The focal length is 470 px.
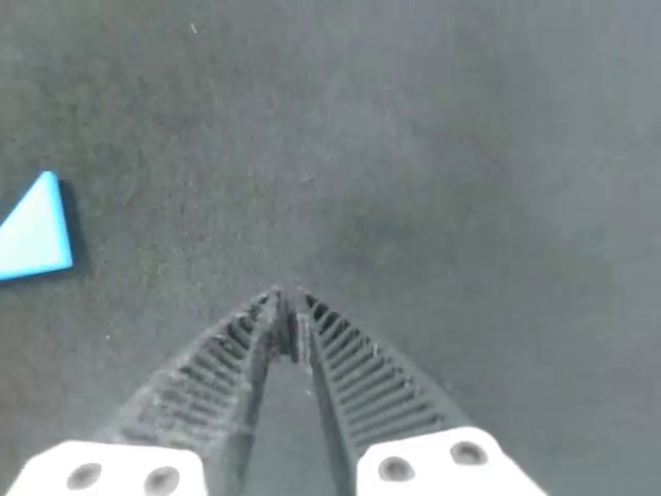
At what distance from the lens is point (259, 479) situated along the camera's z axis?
7.09 inches

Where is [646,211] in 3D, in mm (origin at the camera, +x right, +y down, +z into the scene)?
(152, -14, 222)

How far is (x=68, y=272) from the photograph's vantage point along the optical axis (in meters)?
0.171

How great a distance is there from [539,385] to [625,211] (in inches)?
3.59

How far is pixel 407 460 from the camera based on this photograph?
2.94 inches

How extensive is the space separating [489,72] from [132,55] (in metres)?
0.150

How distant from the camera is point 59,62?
175 mm

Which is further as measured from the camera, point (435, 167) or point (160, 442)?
point (435, 167)

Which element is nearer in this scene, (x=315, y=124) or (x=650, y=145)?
(x=315, y=124)

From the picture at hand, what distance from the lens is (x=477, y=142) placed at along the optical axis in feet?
0.678

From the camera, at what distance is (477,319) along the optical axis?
0.660 ft

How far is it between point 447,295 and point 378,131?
0.075 m

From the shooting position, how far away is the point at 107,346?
172mm

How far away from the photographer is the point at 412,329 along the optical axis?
195mm

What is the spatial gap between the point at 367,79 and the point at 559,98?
92 mm

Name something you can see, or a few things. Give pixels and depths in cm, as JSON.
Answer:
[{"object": "blue triangle", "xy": [36, 233], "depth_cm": 16.1}]

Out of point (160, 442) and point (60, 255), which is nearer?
point (160, 442)

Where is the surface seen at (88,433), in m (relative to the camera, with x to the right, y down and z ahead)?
(-0.084, 0.069, 0.168)
